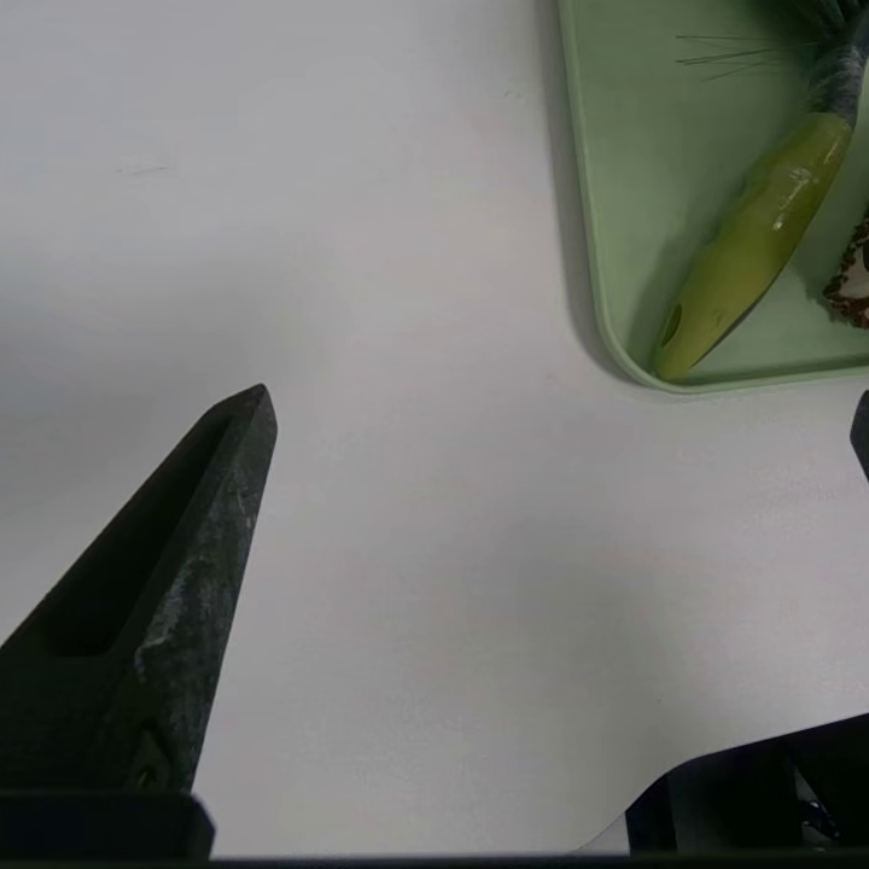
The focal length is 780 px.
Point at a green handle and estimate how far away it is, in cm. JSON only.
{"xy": [735, 267], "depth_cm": 28.1}
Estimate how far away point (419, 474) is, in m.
0.279
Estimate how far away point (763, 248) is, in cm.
28.3
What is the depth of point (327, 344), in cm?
27.2
